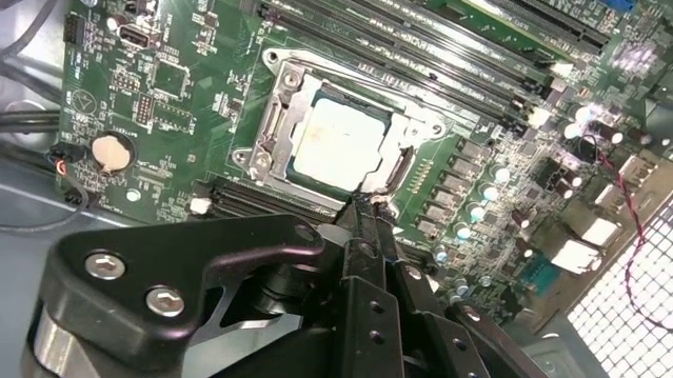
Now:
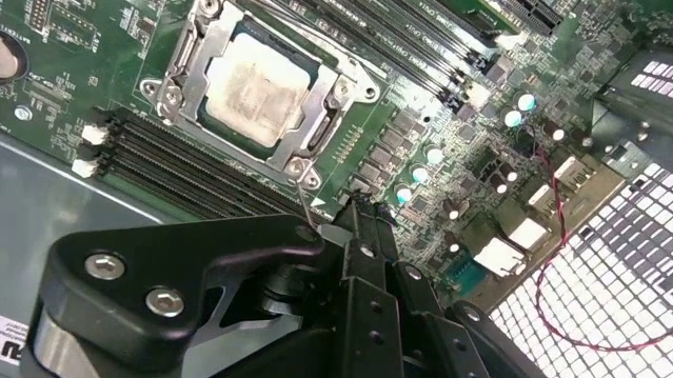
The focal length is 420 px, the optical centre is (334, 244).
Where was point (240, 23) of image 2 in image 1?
[319, 90]
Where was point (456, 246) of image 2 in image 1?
[530, 251]
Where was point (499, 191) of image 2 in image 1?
[566, 196]
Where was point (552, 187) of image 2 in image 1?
[619, 187]
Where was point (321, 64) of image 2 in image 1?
[393, 113]
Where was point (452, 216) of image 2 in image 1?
[524, 225]
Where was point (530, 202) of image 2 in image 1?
[596, 201]
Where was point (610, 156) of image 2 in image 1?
[671, 150]
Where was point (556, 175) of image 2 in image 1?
[621, 174]
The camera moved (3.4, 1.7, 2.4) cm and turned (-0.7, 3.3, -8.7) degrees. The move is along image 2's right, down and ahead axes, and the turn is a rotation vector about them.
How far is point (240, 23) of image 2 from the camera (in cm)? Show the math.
Match in image 1: (319, 90)
Lens distortion: small
Without the rotation = (319, 90) rotated by (0.7, -3.3, 8.7) degrees = (319, 81)
Shift in x = 319 - 240 = 79 px
Pixels from centre = 319 - 334 = -15 px
Depth = (focal length * move right - pixels from centre * move ahead) / shift = (420 * 3.4 - (-15) * 2.4) / 79 = (1428 - (-36)) / 79 = 1464 / 79 = 18.5 cm
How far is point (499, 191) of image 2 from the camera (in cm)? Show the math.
Match in image 1: (566, 196)
Lens distortion: small
Without the rotation = (566, 196) rotated by (0.7, -3.3, 8.7) degrees = (540, 225)
Shift in x = 540 - 499 = 41 px
Pixels from centre = 540 - 334 = 206 px
Depth = (focal length * move right - pixels from centre * move ahead) / shift = (420 * 3.4 - 206 * 2.4) / 41 = (1428 - 494.4) / 41 = 933.6 / 41 = 22.8 cm
